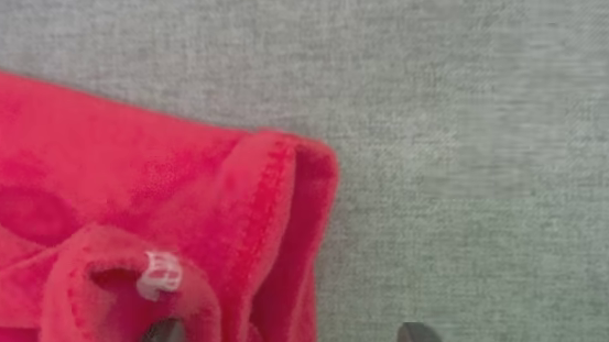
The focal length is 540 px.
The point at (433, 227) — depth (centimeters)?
~13 centimeters
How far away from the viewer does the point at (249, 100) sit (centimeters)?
~14 centimeters
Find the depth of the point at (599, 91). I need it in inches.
~5 inches
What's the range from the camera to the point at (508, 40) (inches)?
~5 inches
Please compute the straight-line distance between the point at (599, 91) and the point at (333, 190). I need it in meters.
~0.07 meters
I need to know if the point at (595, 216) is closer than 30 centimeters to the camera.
yes
